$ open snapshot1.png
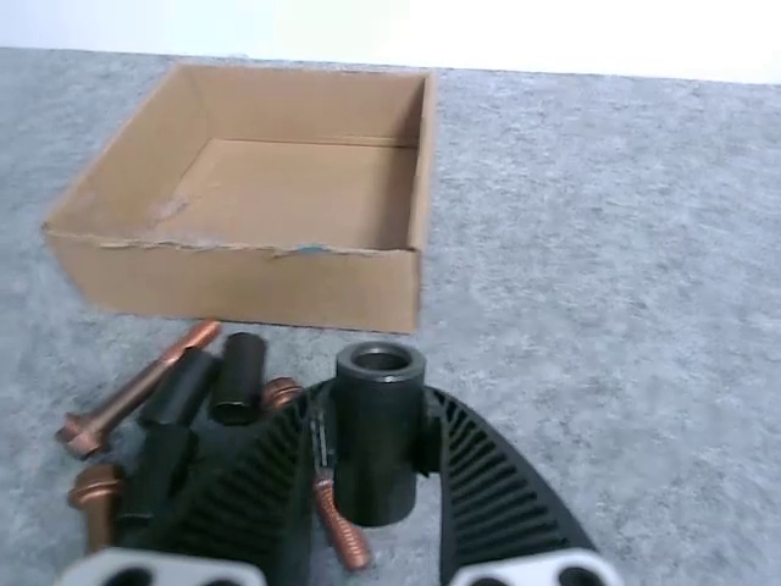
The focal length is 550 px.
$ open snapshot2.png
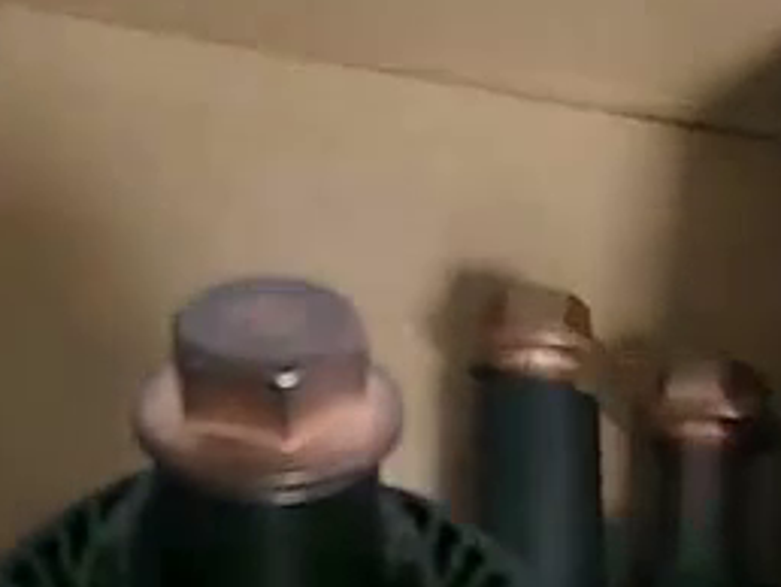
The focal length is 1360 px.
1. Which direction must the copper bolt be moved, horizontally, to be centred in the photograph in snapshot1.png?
right
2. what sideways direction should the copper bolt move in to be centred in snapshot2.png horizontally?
left
